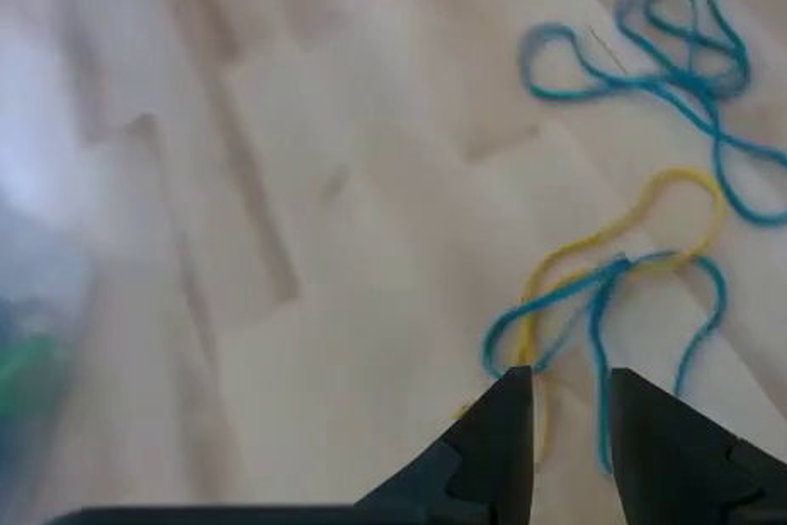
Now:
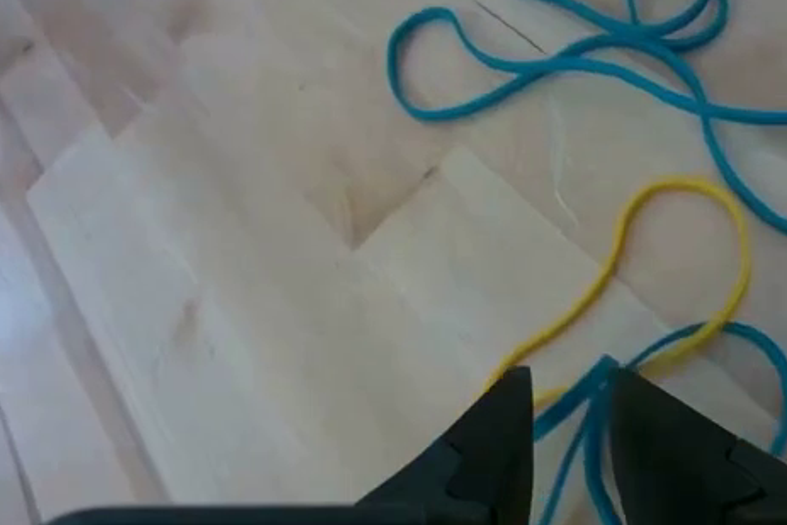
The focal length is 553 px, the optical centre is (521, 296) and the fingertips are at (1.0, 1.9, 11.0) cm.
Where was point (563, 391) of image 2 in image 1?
[583, 274]
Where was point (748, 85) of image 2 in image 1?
[747, 127]
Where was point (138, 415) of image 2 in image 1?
[286, 239]
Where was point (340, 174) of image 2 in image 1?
[470, 117]
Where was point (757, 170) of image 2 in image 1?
[737, 175]
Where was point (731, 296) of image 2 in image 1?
[700, 241]
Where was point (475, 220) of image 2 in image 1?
[554, 165]
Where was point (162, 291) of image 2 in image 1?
[317, 160]
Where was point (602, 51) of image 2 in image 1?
[665, 84]
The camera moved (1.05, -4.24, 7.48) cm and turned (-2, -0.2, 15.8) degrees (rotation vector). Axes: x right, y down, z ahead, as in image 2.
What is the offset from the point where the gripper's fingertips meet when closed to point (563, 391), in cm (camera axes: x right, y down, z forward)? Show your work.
In image 1: (583, 274)
Lens distortion: small
Without the rotation = (583, 274) rotated by (2, 0.2, -15.8) degrees = (574, 238)
Parallax in y = 238 − 391 = -153 px
Pixels from centre = 238 − 296 = -58 px
Depth = (focal length × move down − pixels from centre × move ahead) / parallax = (553 × (-4.24) − (-58) × 7.48) / (-153) = (-2344.72 − (-433.84)) / (-153) = -1910.88 / (-153) = 12.5 cm
Right of the camera = (x − centre x) × depth / focal length = (563 − 521) × 12.5 / 553 = 0.9 cm
Down from the camera = (y − centre y) × depth / focal length = (391 − 296) × 12.5 / 553 = 2.1 cm
Offset = (right, down, depth) − fingertips = (0.9, 2.1, 12.5) − (1.0, 1.9, 11.0) = (-0.1, 0.2, 1.5) cm
Would the fingertips close on that exact spot? maybe
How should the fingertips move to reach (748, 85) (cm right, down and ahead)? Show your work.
In image 1: (747, 127)
Lens distortion: small
Without the rotation = (747, 127) rotated by (2, 0.2, -15.8) degrees = (694, 49)
Parallax in x = 694 − 748 = -54 px
Pixels from centre = 694 − 521 = 173 px
Depth = (focal length × move right − pixels from centre × move ahead) / parallax = (553 × 1.05 − 173 × 7.48) / (-54) = (580.65 − 1294.04) / (-54) = -713.39 / (-54) = 13.2 cm
Right of the camera = (x − centre x) × depth / focal length = (748 − 521) × 13.2 / 553 = 5.4 cm
Down from the camera = (y − centre y) × depth / focal length = (85 − 296) × 13.2 / 553 = -5.0 cm
Offset = (right, down, depth) − fingertips = (5.4, -5.0, 13.2) − (1.0, 1.9, 11.0) = (4.4, -6.9, 2.2) cm
Would the fingertips close on that exact spot? no
